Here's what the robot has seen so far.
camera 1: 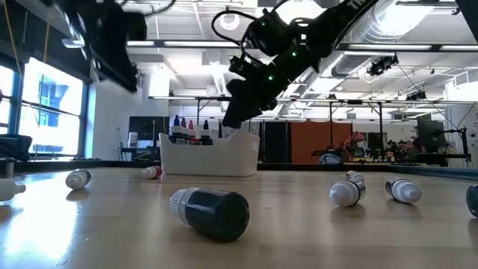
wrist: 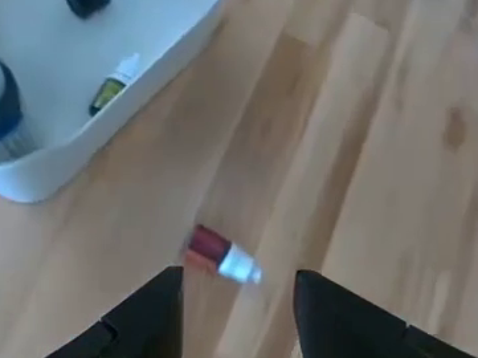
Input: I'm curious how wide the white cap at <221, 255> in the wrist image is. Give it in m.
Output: 0.020
